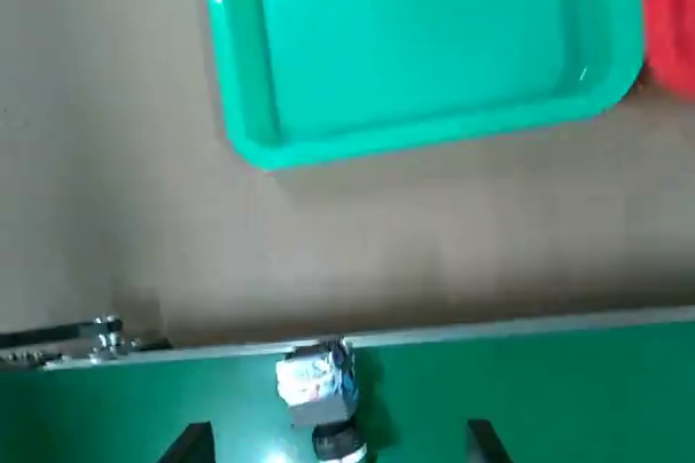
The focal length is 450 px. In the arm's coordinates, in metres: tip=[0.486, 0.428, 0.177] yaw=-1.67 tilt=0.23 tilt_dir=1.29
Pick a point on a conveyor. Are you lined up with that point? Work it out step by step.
Conveyor: pixel (516, 383)
Spot straight below the gripper: (395, 351)
Gap right in the picture ≈ 0.068 m
Gap up in the picture ≈ -0.014 m
Picture right, in the arm's axes = (cos(yaw), sin(yaw)) = (cos(-1.67), sin(-1.67)) = (-0.099, -0.995)
Picture up, in the arm's axes = (-sin(yaw), cos(yaw)) = (0.995, -0.099)
Move = gap right × picture right + gap up × picture up = 0.068 × (-0.099, -0.995) + (-0.014) × (0.995, -0.099) = (-0.021, -0.066) m
Goal = tip + move = (0.486, 0.428) + (-0.021, -0.066) = (0.465, 0.362) m
Length of the move = √((-0.021)² + (-0.066)²) = 0.069 m
Lined up (within 0.02 m)? 0.069 ≥ 0.02, so no
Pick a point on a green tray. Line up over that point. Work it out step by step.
Green tray: pixel (423, 63)
Spot straight below the gripper: (395, 351)
Gap right in the picture ≈ 0.009 m
Gap up in the picture ≈ 0.185 m
Picture right, in the arm's axes = (cos(yaw), sin(yaw)) = (cos(-1.67), sin(-1.67)) = (-0.099, -0.995)
Picture up, in the arm's axes = (-sin(yaw), cos(yaw)) = (0.995, -0.099)
Move = gap right × picture right + gap up × picture up = 0.009 × (-0.099, -0.995) + 0.185 × (0.995, -0.099) = (0.183, -0.027) m
Goal = tip + move = (0.486, 0.428) + (0.183, -0.027) = (0.669, 0.401) m
Length of the move = √(0.183² + (-0.027)²) = 0.185 m
Lined up before moving (within 0.02 m)? 0.185 ≥ 0.02, so no
